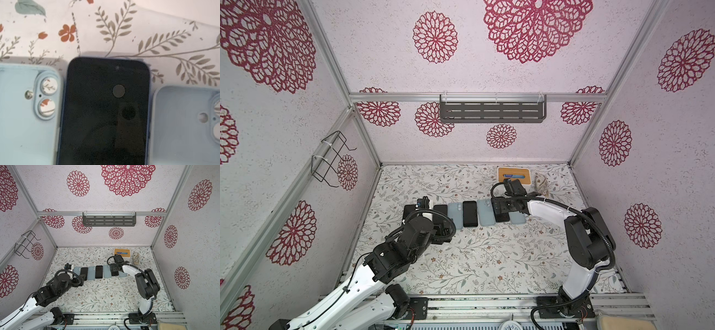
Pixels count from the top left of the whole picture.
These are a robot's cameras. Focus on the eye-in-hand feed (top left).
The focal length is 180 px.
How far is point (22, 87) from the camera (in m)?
0.162
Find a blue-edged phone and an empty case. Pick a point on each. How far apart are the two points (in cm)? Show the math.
Blue-edged phone: at (104, 132), depth ≈ 15.2 cm
Empty case: at (10, 149), depth ≈ 15.7 cm
Offset in the image plane ≈ 8.4 cm
Depth offset = 15.7 - 15.2 = 0.5 cm
Distance = √(offset in the image plane² + depth offset²) = √(8.4² + 0.5²) = 8.4 cm
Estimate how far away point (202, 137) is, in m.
0.150
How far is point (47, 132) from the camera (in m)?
0.157
